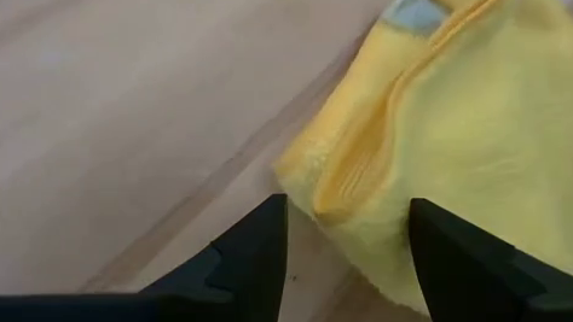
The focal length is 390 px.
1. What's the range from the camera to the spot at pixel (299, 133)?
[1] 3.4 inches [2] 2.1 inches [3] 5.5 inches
[3]
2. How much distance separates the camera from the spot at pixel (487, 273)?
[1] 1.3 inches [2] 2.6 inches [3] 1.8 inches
[2]
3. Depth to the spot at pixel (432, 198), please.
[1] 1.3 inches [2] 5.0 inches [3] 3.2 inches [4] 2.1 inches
[2]
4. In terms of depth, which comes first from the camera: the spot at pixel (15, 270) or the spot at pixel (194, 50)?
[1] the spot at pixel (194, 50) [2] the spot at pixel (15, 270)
[2]
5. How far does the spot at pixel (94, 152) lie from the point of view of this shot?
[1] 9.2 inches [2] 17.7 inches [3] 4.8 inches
[3]
